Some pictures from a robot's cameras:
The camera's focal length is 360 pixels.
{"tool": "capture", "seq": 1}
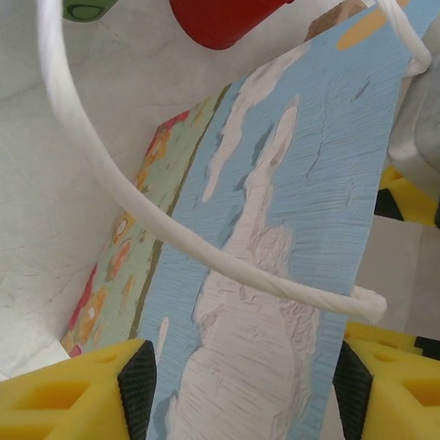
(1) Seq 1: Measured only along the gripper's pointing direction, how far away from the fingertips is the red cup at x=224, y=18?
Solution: 31.1 cm ahead.
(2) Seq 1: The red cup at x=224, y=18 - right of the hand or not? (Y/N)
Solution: N
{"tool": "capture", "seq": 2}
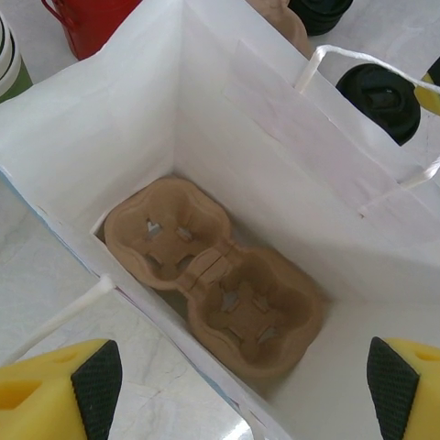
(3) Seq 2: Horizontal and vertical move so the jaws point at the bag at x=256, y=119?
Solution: The move is 0.8 cm right and 3.5 cm up.
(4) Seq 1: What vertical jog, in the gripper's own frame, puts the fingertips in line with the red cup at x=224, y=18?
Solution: Offset is 9.6 cm up.
